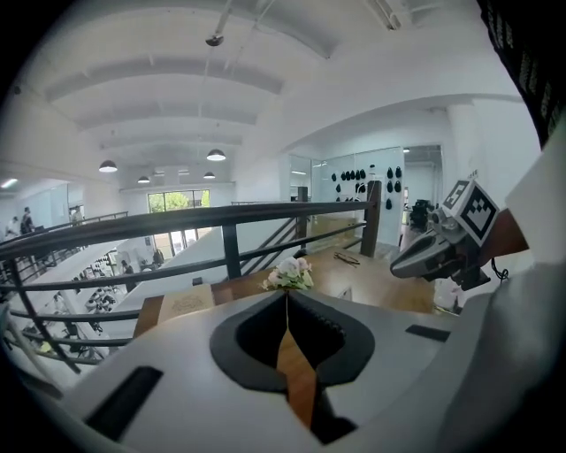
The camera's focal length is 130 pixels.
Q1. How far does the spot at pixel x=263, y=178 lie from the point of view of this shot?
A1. 4.01 m

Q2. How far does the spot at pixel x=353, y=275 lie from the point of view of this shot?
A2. 0.51 m

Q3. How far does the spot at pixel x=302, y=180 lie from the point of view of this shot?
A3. 4.28 m

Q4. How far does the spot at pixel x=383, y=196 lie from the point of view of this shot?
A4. 2.87 m

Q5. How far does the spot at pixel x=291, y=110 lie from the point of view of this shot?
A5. 2.28 m

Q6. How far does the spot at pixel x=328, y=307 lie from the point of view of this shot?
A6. 0.08 m

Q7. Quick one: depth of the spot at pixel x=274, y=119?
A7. 2.79 m

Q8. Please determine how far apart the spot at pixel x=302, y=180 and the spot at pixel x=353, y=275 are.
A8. 4.15 m

